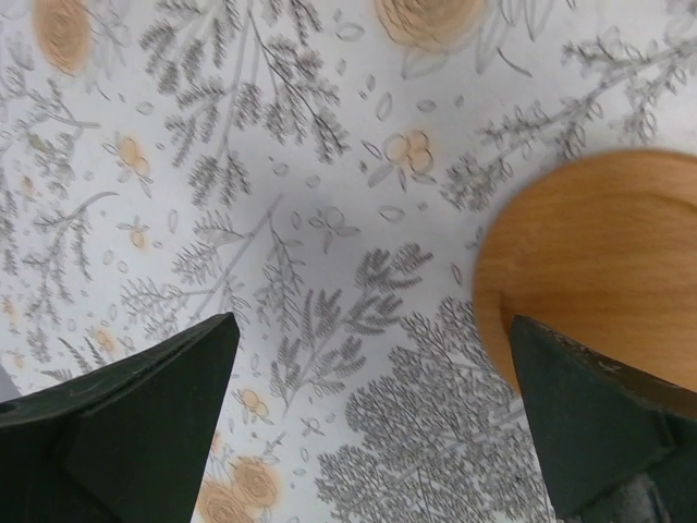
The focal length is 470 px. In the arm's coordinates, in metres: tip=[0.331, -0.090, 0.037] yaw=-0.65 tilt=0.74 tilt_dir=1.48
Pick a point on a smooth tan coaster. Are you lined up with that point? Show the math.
Smooth tan coaster: at (644, 251)
Going straight down, the gripper lands at: (407, 298)
Error right in the picture ≈ 0.075 m
Error up in the picture ≈ 0.027 m
Picture right, in the arm's axes = (cos(yaw), sin(yaw)) = (cos(-0.65), sin(-0.65)) = (0.796, -0.605)
Picture up, in the arm's axes = (-sin(yaw), cos(yaw)) = (0.605, 0.796)
Move = error right × picture right + error up × picture up = 0.075 × (0.796, -0.605) + 0.027 × (0.605, 0.796) = (0.076, -0.024) m
Goal = tip + move = (0.331, -0.090) + (0.076, -0.024) = (0.407, -0.114) m
Length of the move = √(0.076² + (-0.024)²) = 0.080 m
Lined up (within 0.02 m)? 0.080 ≥ 0.02, so no
